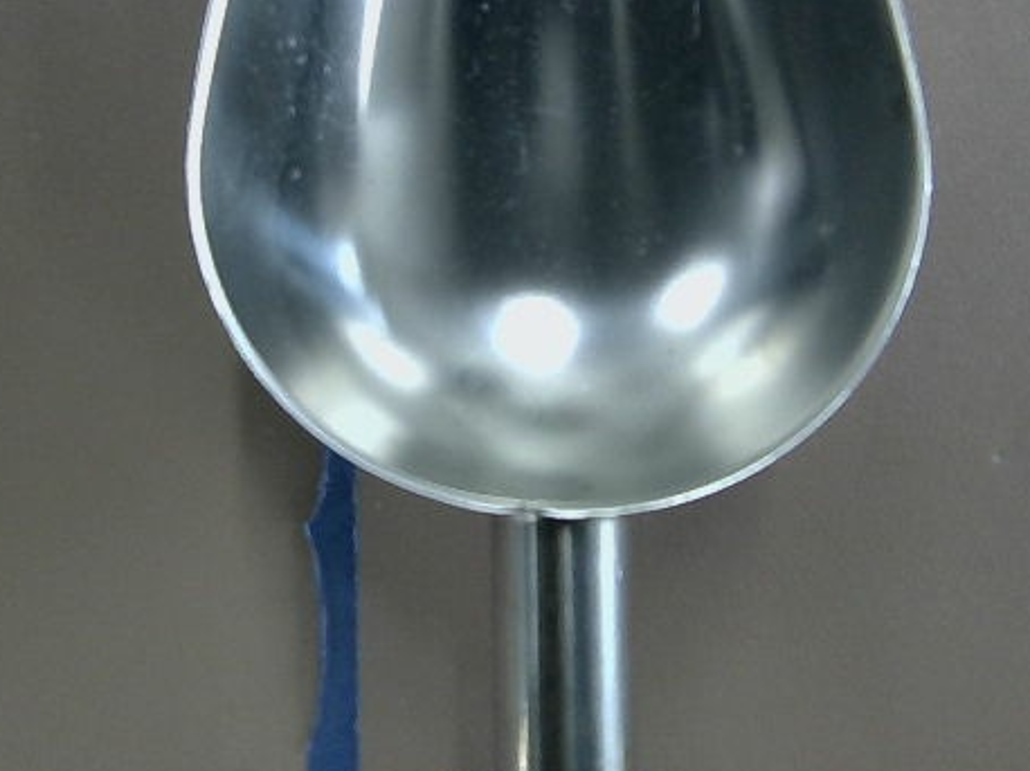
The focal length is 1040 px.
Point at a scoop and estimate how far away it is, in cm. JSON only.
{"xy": [556, 169], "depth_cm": 15.6}
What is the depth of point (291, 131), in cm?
15.0
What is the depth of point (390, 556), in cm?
19.5
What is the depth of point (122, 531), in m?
0.20
